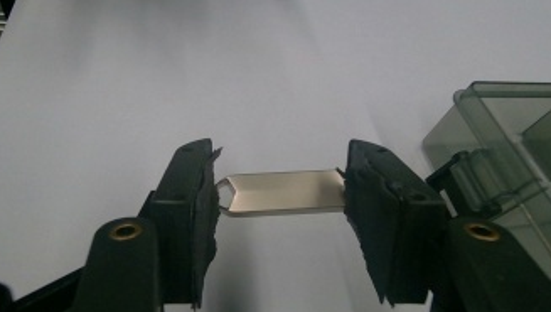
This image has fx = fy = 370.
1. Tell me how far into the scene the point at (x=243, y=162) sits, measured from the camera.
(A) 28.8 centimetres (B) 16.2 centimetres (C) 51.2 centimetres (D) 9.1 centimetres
B
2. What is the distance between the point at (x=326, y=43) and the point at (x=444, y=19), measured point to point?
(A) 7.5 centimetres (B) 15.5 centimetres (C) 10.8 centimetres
C
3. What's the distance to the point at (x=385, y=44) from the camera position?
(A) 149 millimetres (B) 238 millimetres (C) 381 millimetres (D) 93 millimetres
B
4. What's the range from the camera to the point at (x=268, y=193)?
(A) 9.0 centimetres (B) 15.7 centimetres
A
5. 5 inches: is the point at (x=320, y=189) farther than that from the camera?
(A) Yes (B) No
B
